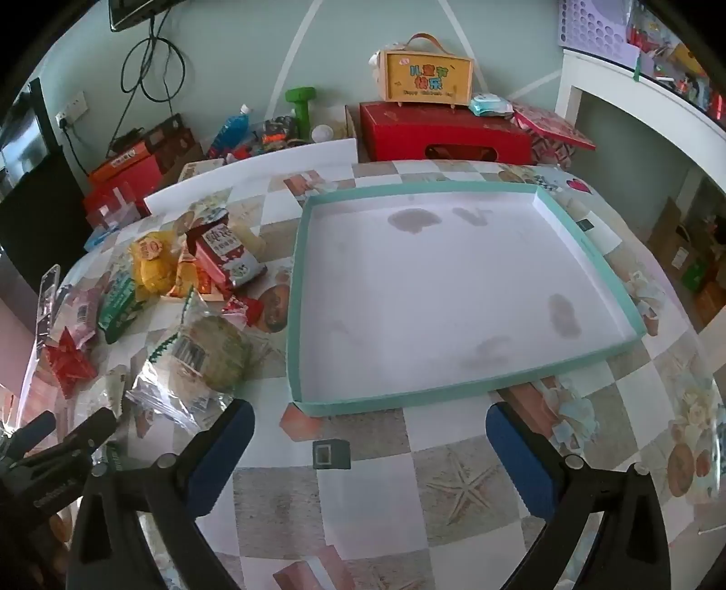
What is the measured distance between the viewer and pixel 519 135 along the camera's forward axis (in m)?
0.405

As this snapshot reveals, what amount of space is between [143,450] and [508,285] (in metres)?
0.350

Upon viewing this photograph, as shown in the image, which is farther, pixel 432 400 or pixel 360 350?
pixel 360 350

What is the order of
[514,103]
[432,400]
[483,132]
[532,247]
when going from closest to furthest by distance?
[432,400] → [532,247] → [483,132] → [514,103]

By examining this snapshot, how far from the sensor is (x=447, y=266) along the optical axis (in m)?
0.243

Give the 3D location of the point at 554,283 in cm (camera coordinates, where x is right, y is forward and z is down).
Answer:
(17.8, 22.2, -3.4)

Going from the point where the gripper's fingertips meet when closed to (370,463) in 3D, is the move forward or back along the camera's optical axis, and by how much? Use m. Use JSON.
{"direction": "forward", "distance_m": 0.030}

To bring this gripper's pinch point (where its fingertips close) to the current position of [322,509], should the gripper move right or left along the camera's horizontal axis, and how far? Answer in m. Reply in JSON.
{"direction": "left", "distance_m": 0.029}

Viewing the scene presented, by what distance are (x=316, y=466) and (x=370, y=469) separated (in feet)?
0.112

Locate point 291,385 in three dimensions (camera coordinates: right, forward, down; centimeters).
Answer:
(-4.5, 16.0, 3.9)

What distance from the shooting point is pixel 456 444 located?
161mm

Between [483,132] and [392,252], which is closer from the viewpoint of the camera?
[392,252]

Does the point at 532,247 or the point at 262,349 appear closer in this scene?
the point at 262,349

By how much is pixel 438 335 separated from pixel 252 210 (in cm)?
27.8

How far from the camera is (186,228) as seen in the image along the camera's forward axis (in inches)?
12.41

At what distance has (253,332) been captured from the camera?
0.220 m

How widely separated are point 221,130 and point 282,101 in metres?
0.164

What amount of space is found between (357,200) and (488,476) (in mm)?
288

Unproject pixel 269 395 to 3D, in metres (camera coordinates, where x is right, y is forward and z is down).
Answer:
(-0.071, 0.188, 0.054)

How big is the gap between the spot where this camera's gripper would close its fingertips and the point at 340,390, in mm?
61

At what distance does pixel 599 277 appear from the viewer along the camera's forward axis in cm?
20.8

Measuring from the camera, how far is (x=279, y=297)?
0.790ft

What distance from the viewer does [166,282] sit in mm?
244

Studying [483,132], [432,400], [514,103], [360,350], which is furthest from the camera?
[514,103]

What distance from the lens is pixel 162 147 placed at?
40.8cm

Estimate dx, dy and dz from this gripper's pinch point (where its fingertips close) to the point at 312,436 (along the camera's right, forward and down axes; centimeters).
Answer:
(-3.8, 4.1, 4.0)

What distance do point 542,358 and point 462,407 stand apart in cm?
7.6
